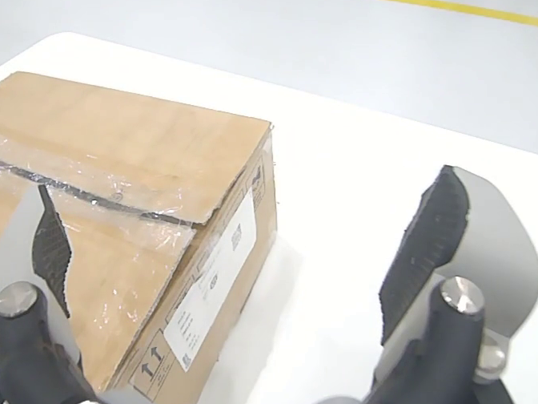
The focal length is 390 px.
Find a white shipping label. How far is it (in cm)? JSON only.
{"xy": [202, 302], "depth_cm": 28.2}
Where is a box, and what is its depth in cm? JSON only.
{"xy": [162, 194], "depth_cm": 28.0}
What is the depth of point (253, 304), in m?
0.387
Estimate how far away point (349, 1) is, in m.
2.057
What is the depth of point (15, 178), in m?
0.310
